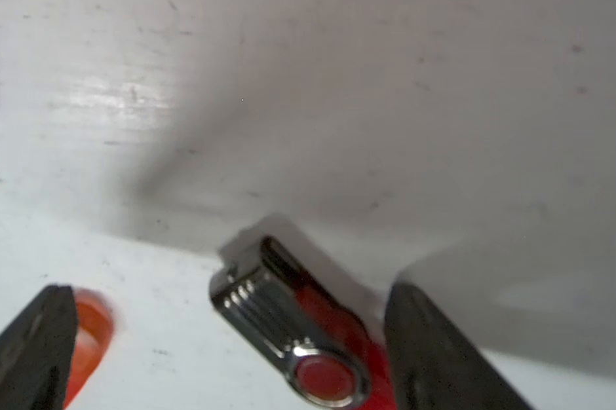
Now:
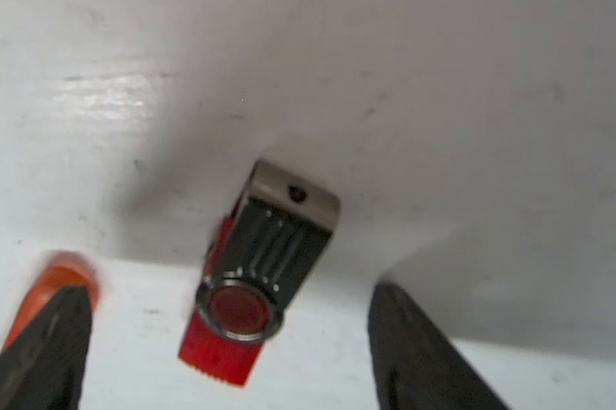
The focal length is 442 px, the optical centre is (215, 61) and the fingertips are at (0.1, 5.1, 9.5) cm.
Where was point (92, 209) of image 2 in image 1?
[115, 256]
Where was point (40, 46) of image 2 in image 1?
[83, 112]
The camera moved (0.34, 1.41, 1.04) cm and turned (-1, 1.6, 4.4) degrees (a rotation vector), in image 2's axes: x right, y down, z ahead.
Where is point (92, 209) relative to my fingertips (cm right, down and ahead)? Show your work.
Same point in image 1: (115, 256)
Lens distortion: small, but non-square pixels can throw off triangulation
Depth by eye ~ 10.1 cm
Right of the camera ~ -2.8 cm
Down from the camera ~ 3.2 cm
From the fingertips = (right, down, depth) - fingertips = (-2.8, 3.2, 10.1) - (0.1, 5.1, 9.5) = (-2.9, -1.9, 0.6) cm
Between the fingers? maybe
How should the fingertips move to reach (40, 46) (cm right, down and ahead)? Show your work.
Same point in image 1: (83, 112)
Lens distortion: small
With the camera's turn undone = (83, 112) rotated by (1, -1.6, -4.4) degrees = (74, 115)
Disparity in y = 115 - 46 = 69 px
Pixels from centre = 115 - 61 = 54 px
Depth = (focal length * move down - pixels from centre * move ahead) / disparity = (442 * 1.41 - 54 * 1.04) / 69 = (623.22 - 56.16) / 69 = 567.06 / 69 = 8.2 cm
Right of the camera = (x - centre x) * depth / focal length = (40 - 215) * 8.2 / 442 = -3.2 cm
Down from the camera = (y - centre y) * depth / focal length = (46 - 61) * 8.2 / 442 = -0.3 cm
From the fingertips = (right, down, depth) - fingertips = (-3.2, -0.3, 8.2) - (0.1, 5.1, 9.5) = (-3.3, -5.4, -1.3) cm
Between the fingers? no
